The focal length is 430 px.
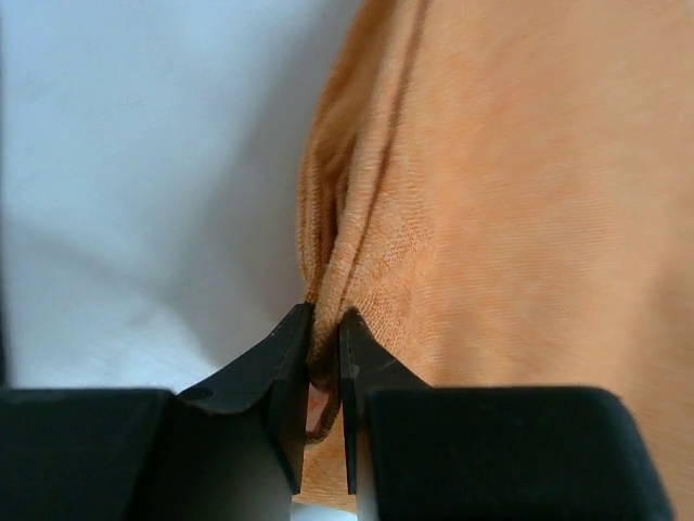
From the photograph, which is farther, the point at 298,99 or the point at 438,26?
the point at 298,99

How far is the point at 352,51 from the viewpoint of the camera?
0.167 metres

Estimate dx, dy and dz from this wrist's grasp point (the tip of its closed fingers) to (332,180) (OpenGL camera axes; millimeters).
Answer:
(-1, 50, -19)

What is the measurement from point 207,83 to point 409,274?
0.375 ft

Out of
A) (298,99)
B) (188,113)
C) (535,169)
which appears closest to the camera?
(188,113)

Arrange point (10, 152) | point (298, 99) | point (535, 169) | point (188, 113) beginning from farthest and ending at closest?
point (535, 169) → point (298, 99) → point (188, 113) → point (10, 152)

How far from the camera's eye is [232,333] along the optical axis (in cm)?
19.8

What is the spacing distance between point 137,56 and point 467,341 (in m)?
0.186

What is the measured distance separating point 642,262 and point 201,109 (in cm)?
23.4

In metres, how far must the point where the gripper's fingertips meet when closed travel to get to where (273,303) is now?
0.064

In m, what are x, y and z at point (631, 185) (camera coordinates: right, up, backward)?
(0.147, 0.043, -0.220)

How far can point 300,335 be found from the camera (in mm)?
111

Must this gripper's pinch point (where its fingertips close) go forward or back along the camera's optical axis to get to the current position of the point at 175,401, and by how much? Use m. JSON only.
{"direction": "back", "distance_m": 0.116}

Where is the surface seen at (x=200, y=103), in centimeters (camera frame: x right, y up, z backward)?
(-6.1, 6.6, -17.1)

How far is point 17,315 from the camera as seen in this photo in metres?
0.155

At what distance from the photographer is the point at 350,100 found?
0.166 m

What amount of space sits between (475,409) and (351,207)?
0.124 m

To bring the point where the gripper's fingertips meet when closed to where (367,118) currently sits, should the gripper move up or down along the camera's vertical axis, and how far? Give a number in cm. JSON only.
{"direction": "up", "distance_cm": 7.2}

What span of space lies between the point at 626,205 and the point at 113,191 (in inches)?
9.56

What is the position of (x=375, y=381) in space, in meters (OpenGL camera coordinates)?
(0.005, -0.022, -0.081)

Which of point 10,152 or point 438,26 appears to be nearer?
point 10,152

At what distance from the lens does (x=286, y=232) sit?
0.659 feet

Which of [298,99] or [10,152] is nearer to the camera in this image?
[10,152]

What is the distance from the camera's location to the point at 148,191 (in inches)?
6.62

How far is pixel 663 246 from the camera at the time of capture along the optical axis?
0.749 feet

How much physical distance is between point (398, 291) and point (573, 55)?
0.495ft

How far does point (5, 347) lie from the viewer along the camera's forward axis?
0.156m
